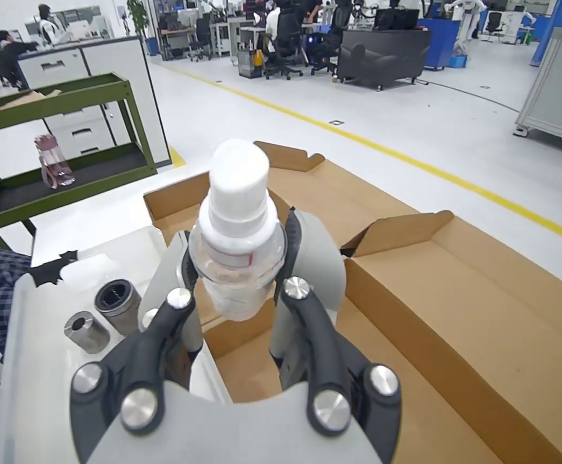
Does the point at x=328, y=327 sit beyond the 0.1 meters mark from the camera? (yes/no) no
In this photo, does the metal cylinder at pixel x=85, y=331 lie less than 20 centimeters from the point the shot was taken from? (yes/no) no
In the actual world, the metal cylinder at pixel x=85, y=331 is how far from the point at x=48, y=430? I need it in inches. Estimated: 4.6 inches.
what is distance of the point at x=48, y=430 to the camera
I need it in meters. Close to 0.247 meters.
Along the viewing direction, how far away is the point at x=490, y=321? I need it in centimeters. That's 31.6 centimeters.
